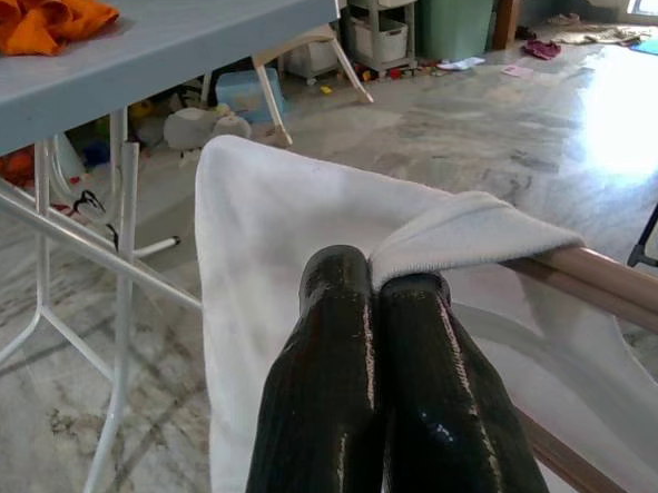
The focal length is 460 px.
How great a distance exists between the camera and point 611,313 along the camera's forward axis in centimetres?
8.9

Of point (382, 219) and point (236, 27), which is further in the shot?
point (236, 27)

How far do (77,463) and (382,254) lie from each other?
1.064 m

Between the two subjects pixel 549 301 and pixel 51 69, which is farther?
pixel 51 69

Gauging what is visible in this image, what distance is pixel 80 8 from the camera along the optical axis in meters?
0.531

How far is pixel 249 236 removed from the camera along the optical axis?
0.461 feet

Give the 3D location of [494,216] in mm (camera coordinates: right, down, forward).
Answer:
(31, -6, 85)

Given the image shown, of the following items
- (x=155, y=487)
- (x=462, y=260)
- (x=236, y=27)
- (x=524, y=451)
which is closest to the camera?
(x=524, y=451)

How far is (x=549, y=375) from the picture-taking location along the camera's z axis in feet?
0.387

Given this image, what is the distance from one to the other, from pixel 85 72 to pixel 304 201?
1.382ft

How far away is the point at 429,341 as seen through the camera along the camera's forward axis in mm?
66

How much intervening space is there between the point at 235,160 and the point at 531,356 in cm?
10.1

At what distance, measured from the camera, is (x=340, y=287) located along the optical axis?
0.076m

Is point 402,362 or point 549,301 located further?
point 549,301

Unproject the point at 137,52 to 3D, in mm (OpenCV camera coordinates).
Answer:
(-199, -202, 476)

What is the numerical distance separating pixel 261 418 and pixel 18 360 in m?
1.338

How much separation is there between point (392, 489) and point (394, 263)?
37 mm

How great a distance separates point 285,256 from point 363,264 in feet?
0.178

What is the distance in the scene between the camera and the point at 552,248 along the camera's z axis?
0.084m

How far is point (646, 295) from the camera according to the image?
84mm

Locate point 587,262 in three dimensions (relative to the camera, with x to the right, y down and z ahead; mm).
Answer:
(49, 3, 85)

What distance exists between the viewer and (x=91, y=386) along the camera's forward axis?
3.455ft

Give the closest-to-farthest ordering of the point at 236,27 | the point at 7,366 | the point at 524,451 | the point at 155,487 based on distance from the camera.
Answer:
the point at 524,451, the point at 236,27, the point at 155,487, the point at 7,366
